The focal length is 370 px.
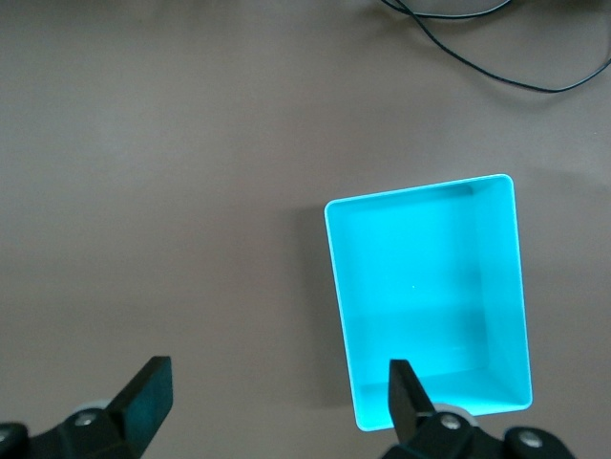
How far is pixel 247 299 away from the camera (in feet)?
1.942

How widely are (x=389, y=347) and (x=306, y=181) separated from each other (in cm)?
29.9

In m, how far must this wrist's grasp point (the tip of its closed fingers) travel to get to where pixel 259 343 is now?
0.458

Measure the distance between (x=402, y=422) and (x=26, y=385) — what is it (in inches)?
28.51

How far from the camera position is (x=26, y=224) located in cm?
58.1

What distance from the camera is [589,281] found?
0.584 m

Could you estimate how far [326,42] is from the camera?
1.799 feet

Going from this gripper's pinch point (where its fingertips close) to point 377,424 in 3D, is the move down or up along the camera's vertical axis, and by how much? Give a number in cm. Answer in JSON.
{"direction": "down", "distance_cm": 20.9}

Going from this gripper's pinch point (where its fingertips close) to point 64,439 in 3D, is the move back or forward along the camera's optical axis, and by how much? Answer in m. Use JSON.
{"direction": "back", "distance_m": 0.066}

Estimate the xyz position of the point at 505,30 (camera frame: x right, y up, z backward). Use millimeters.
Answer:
(294, 298, -544)

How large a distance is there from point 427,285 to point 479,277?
8.4cm

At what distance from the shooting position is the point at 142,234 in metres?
0.582

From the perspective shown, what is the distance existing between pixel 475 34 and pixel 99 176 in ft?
2.007

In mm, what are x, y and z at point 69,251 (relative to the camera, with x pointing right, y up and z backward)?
(-382, -34, -586)

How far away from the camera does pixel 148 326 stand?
1.963ft

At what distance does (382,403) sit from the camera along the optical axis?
1.847 ft

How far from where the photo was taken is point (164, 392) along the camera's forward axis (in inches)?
5.69

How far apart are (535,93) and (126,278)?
697 millimetres

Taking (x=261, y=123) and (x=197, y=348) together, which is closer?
(x=261, y=123)

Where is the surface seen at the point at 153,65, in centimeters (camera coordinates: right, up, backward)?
(-23.3, 25.0, -55.4)

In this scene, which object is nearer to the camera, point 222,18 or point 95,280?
point 222,18

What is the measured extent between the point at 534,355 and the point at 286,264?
431 mm

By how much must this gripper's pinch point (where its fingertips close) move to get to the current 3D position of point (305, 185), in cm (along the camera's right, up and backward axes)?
(0.7, 12.9, -40.8)

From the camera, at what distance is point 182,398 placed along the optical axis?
2.006 feet
